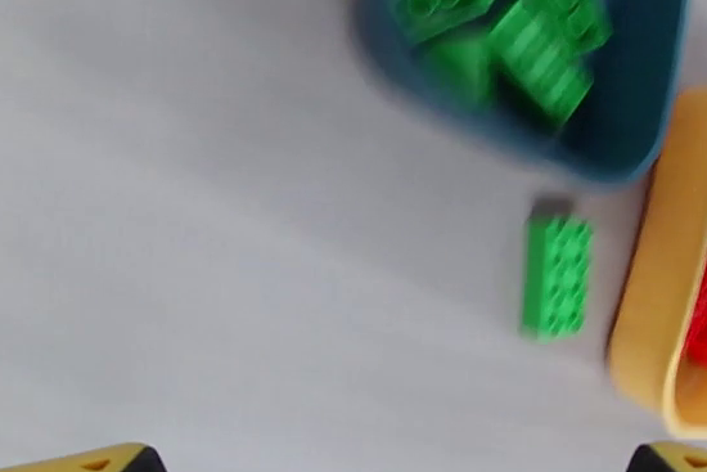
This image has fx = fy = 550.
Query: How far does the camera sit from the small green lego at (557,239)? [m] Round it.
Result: around 0.28 m
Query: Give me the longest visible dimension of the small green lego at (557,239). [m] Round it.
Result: around 0.07 m
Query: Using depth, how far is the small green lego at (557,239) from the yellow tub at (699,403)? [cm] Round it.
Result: around 22 cm
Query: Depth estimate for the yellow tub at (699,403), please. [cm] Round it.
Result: around 35 cm
